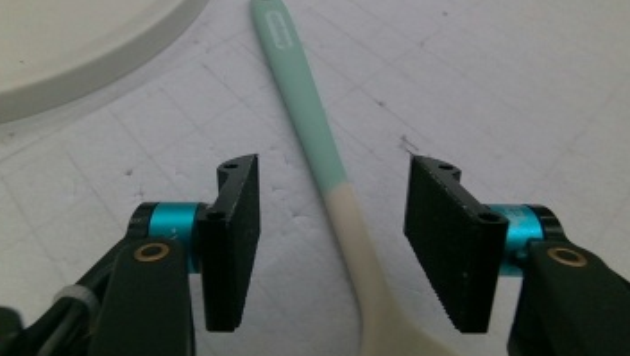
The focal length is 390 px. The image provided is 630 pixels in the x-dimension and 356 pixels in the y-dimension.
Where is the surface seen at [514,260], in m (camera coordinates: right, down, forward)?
(0.038, 0.016, 0.076)

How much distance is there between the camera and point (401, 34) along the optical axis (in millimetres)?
173

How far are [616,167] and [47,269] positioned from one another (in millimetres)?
192

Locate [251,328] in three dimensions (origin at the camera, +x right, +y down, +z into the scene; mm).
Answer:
(-17, 40, 104)

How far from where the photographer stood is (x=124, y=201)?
119 mm

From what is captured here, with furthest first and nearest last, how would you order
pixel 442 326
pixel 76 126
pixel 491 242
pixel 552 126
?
pixel 552 126 > pixel 76 126 > pixel 442 326 > pixel 491 242

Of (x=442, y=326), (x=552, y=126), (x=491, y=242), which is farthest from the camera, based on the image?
(x=552, y=126)

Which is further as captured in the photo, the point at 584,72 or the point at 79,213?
the point at 584,72

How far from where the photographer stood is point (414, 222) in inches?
3.98

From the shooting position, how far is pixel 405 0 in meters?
0.187

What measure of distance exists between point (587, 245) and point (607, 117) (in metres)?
0.063

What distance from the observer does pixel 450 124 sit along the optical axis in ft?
0.487

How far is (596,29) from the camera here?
189 millimetres

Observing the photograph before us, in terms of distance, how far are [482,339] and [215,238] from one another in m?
0.077

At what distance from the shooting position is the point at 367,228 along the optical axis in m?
0.123

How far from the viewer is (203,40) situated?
16.0 centimetres

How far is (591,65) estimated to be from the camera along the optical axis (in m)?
0.175

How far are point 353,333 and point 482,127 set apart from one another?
0.091m

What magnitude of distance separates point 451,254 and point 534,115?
0.104 m

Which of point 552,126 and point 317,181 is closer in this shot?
point 317,181

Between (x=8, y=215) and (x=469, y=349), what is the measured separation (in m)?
0.139

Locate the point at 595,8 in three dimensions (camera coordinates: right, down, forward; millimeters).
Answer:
(141, -86, 199)

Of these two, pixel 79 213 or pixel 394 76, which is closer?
pixel 79 213
